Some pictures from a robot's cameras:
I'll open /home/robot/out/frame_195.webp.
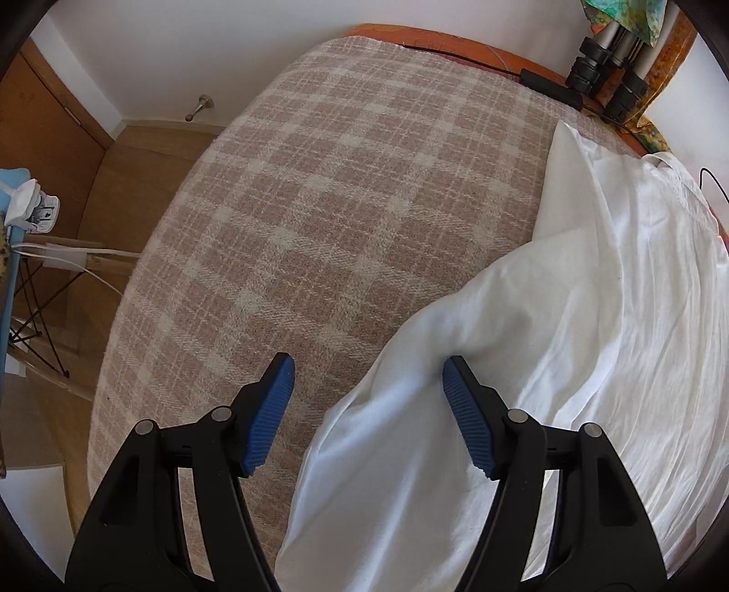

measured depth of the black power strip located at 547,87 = 17.0 cm
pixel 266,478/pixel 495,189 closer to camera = Pixel 266,478
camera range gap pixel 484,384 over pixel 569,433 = 3.8 cm
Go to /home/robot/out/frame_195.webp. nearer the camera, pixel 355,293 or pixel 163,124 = Pixel 355,293
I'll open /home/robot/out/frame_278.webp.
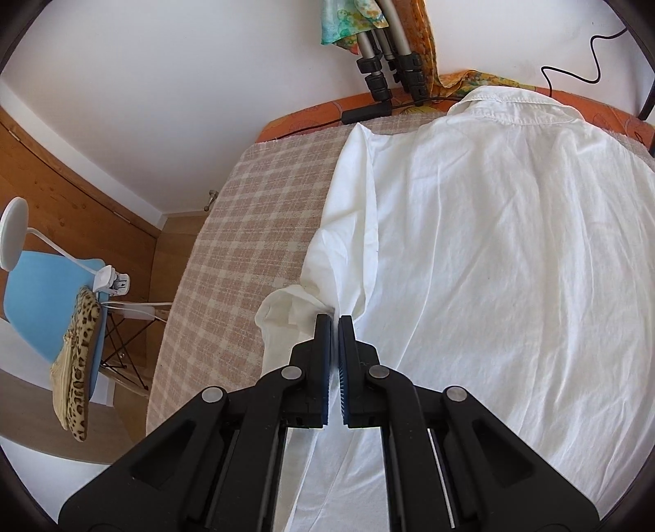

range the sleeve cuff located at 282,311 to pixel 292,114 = 40.2 cm
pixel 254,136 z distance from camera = 50.5 cm
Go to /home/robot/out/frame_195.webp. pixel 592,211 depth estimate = 12.2 cm
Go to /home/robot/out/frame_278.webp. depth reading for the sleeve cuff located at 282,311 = 13.7 cm
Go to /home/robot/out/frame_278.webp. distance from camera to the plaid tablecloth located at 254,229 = 29.8 cm
